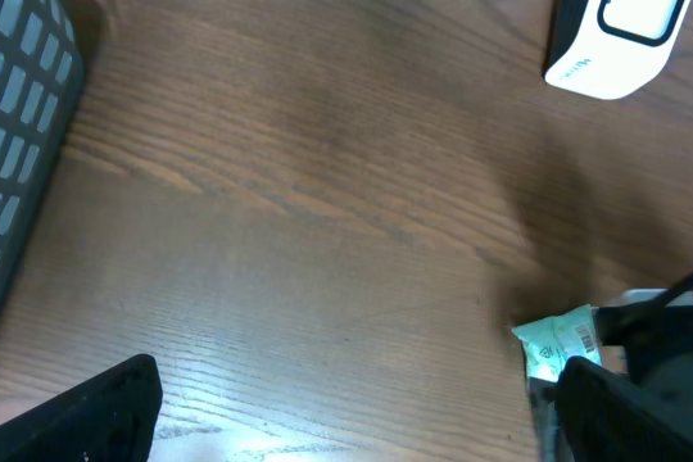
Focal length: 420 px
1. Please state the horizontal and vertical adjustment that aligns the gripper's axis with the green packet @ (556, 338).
0.171 m to the right and 0.164 m down
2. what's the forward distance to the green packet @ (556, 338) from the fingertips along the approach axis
0.206 m
